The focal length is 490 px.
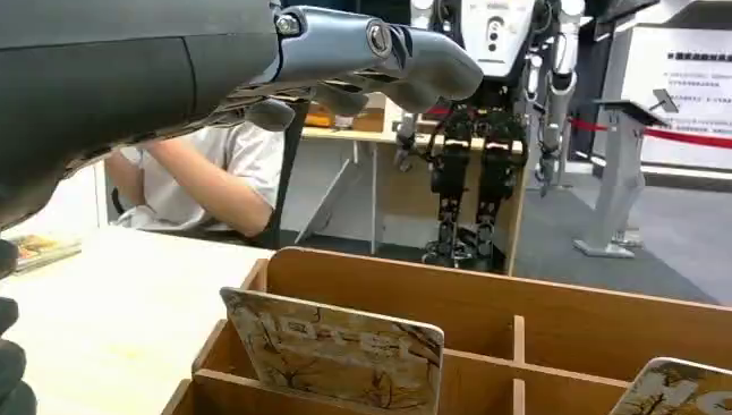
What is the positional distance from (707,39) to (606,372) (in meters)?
4.781

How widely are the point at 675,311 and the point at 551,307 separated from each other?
0.035m

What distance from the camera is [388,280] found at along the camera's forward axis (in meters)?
0.165

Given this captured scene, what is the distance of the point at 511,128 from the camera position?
1.974 metres

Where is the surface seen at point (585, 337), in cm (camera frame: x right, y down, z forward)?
(6.9, 4.1, 15.7)

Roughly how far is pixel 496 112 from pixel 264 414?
1972 mm

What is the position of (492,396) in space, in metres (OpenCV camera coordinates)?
(0.036, 0.054, 0.140)

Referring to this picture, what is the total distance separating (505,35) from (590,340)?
5.689ft

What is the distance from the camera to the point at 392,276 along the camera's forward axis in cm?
16.4

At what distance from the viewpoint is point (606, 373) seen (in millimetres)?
157

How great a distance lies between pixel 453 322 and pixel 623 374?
0.179 feet

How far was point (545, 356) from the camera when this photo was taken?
16.0cm

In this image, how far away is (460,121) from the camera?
1959 mm

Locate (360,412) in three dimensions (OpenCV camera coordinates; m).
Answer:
(-0.001, 0.053, 0.127)

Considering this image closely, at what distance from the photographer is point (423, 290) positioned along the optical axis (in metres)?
0.163

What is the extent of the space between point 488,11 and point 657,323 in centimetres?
173.9

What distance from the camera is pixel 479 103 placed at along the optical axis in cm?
193.6

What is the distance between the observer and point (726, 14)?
3.945 m
